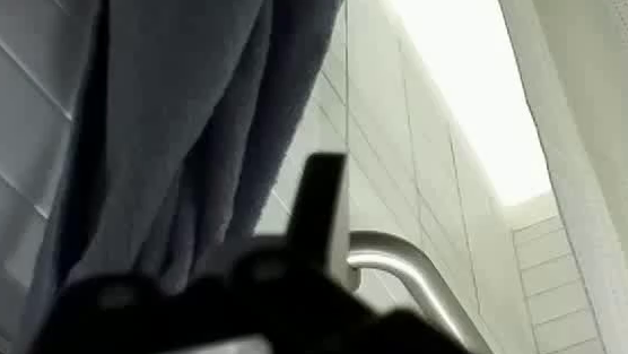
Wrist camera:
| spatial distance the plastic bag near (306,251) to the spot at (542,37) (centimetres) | Not in the image |
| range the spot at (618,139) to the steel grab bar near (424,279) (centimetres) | 27.0 |
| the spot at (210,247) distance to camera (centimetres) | 42.2 |
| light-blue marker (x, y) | Light-blue marker not visible |
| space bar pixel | Can't see any space bar |
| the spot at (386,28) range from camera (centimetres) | 152.1 |
